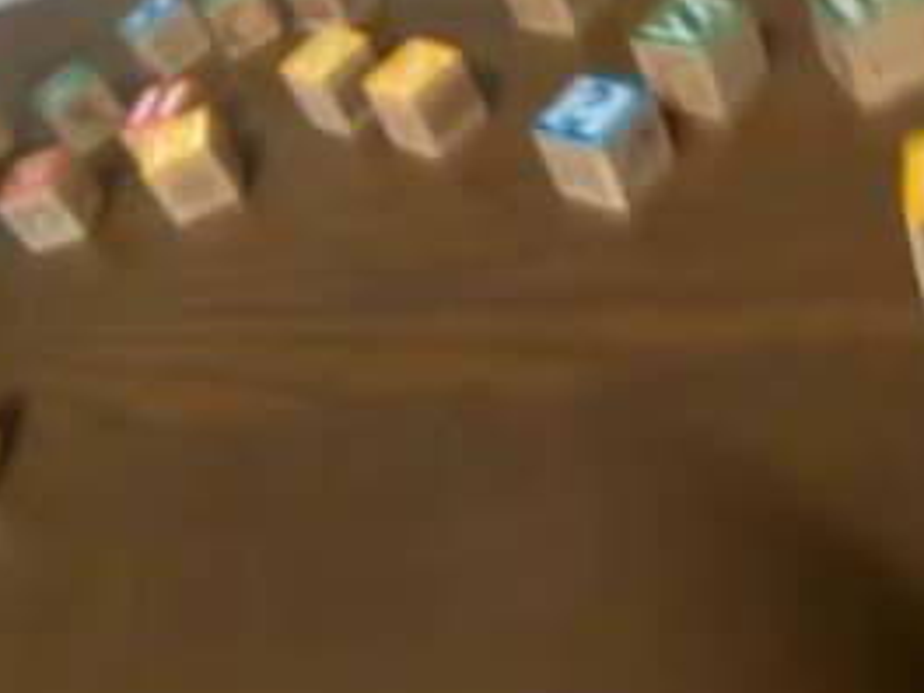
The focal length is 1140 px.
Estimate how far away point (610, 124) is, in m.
0.352
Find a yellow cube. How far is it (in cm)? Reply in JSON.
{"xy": [425, 96], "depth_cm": 41.3}
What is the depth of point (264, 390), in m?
0.379
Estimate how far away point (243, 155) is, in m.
0.487
